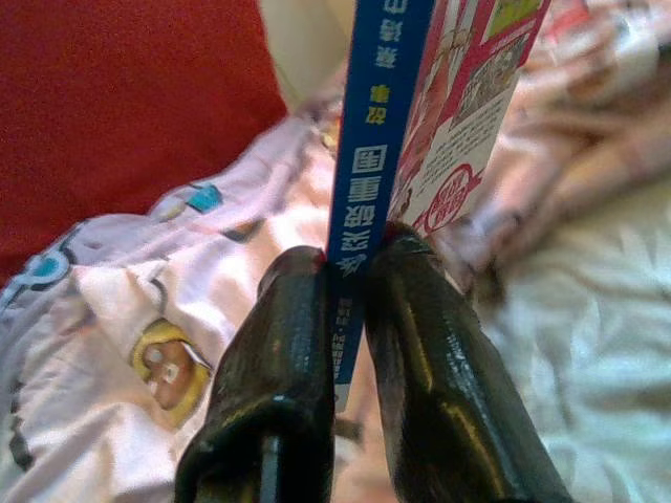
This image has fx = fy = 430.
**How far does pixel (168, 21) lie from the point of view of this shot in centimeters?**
53 cm

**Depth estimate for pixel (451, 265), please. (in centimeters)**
21 cm

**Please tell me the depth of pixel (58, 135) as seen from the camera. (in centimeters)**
46 cm

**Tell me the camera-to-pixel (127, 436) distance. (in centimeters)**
26 cm

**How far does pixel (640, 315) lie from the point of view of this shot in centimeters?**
19 cm

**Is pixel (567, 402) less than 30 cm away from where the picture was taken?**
yep

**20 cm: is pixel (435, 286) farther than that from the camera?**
nope

